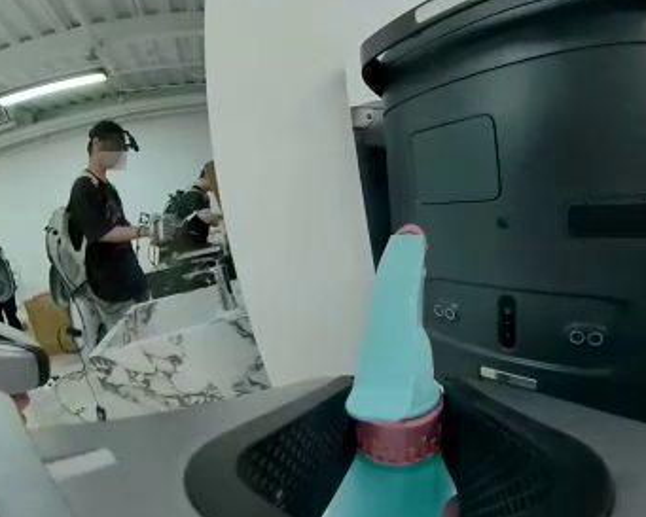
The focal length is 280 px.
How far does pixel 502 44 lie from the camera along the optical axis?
26.4cm

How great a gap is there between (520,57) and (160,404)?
106.2cm

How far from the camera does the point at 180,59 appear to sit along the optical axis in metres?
2.828

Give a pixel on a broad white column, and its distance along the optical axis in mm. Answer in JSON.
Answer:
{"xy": [262, 89], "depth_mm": 427}

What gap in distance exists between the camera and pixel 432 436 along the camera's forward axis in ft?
0.279

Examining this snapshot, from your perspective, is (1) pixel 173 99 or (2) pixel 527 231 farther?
(1) pixel 173 99

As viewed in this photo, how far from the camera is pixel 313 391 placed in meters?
0.092

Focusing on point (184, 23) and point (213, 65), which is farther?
point (184, 23)

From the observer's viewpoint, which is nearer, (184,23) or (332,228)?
(332,228)

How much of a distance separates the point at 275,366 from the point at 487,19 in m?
0.633

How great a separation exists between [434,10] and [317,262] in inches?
16.52

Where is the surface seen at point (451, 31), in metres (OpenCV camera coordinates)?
(0.156, -0.311, 0.293)

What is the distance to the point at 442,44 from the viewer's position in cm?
32.4

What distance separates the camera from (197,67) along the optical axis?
3041 millimetres

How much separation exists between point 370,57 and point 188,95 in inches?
152.83

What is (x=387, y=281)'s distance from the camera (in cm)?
9.9

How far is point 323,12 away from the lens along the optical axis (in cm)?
42.9

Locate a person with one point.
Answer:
(103, 230)

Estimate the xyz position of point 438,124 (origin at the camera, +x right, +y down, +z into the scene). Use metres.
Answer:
(0.167, -0.206, 0.381)
